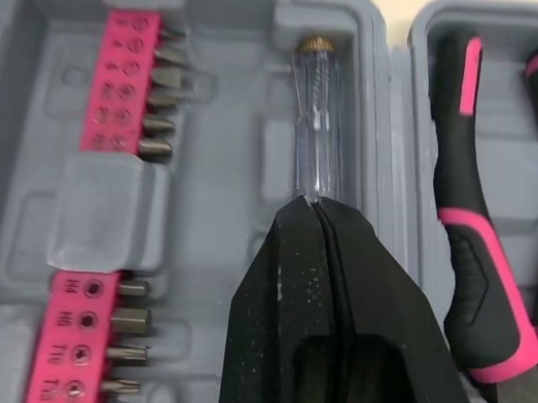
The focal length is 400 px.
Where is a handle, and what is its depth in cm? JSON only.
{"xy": [491, 334], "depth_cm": 10.1}
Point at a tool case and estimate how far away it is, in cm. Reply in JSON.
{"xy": [193, 215], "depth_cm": 11.4}
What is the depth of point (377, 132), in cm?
11.5
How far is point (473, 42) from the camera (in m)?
0.12
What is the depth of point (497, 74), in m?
0.13
